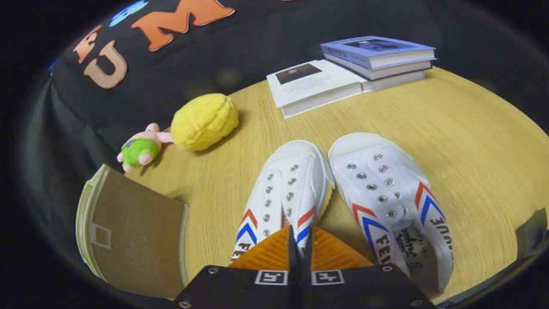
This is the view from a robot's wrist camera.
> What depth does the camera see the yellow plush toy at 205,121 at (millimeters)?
335mm
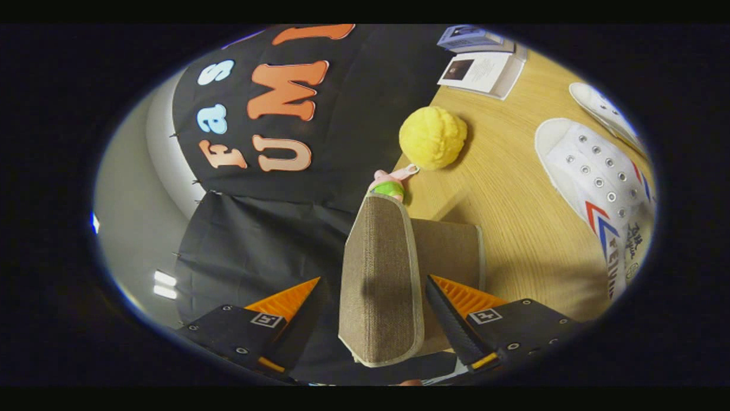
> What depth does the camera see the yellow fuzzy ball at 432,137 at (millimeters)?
285mm
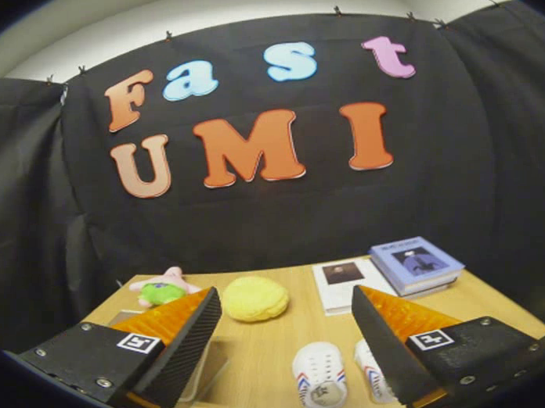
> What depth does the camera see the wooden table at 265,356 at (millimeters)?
436mm
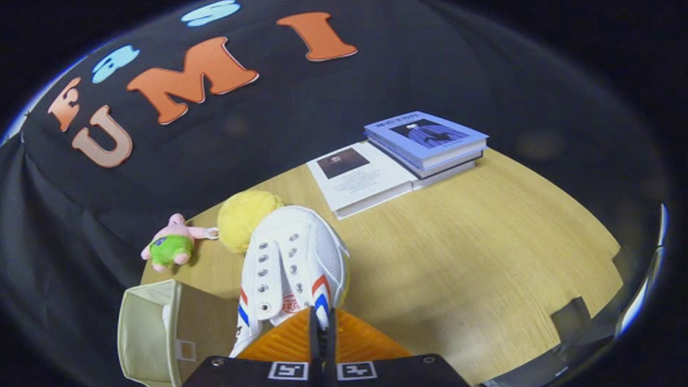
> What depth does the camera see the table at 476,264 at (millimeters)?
283mm
